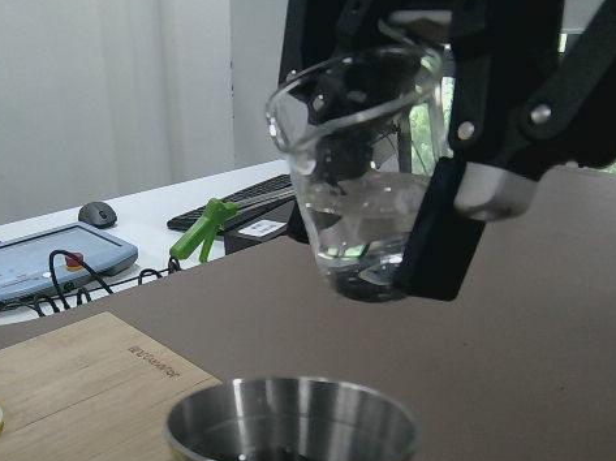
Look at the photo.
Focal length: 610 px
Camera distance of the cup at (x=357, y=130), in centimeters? approximately 16.5 centimeters
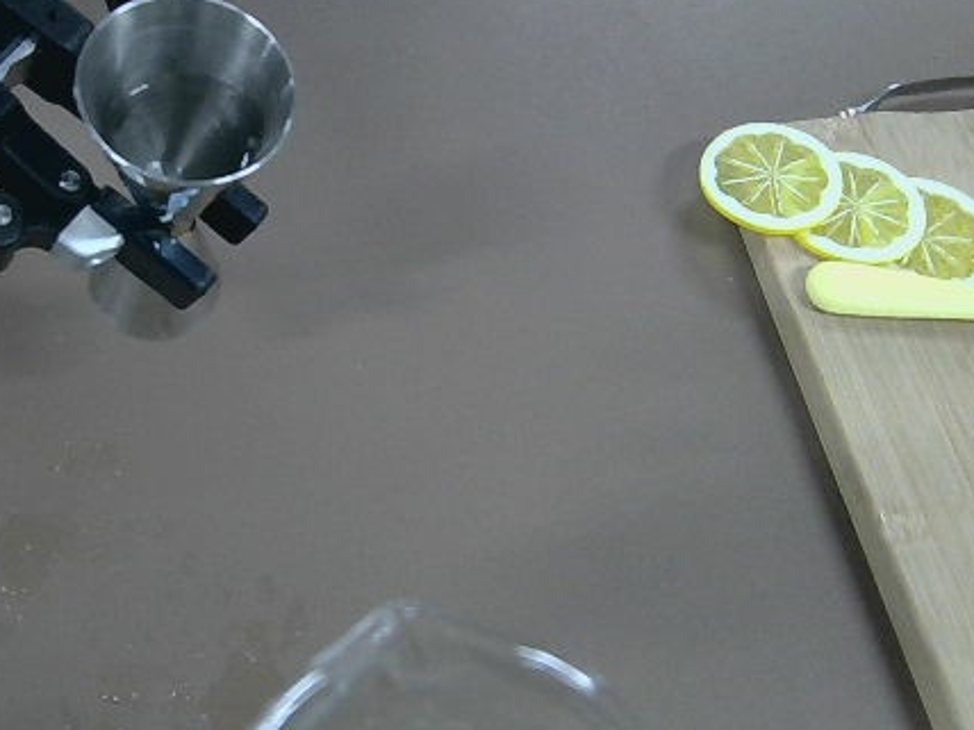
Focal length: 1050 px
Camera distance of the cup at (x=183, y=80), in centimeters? approximately 26.1 centimeters
